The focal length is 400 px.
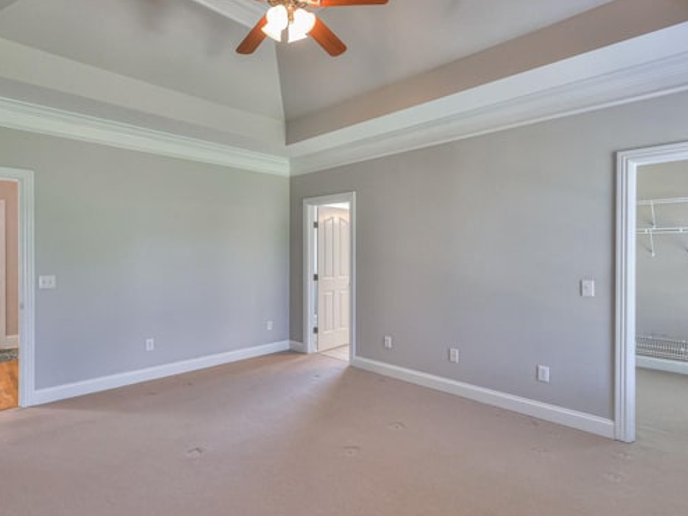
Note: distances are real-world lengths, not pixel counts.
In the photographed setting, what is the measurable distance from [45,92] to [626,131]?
4.49 m

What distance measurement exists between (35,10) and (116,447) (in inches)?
124

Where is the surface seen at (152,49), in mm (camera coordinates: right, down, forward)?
(-1592, -1725, 3243)

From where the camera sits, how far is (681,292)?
15.4 ft

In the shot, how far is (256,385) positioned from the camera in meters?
4.15

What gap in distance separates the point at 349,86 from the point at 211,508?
3441 millimetres

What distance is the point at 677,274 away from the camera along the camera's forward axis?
15.5 feet

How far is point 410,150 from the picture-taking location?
4.32 meters

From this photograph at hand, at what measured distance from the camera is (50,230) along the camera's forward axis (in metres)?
3.62

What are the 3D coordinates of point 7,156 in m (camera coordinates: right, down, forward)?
(-2.95, -0.89, 3.38)

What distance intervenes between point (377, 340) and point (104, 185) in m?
3.36

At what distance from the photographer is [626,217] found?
9.84 ft

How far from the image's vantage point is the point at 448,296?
405 cm

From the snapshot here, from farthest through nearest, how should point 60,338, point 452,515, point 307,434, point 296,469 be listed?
point 60,338 > point 307,434 > point 296,469 > point 452,515

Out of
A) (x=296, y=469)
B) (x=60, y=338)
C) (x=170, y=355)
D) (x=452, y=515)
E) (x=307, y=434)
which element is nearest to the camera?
(x=452, y=515)

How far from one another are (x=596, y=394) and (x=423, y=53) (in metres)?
2.98

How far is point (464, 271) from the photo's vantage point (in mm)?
3920

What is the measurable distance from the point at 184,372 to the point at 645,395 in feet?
15.8

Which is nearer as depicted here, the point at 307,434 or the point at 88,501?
the point at 88,501

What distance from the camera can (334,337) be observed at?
230 inches

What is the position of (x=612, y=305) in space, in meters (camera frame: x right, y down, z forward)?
(2.02, 0.36, 3.09)

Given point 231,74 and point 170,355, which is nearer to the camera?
point 231,74

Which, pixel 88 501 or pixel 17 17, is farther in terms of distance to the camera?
pixel 17 17
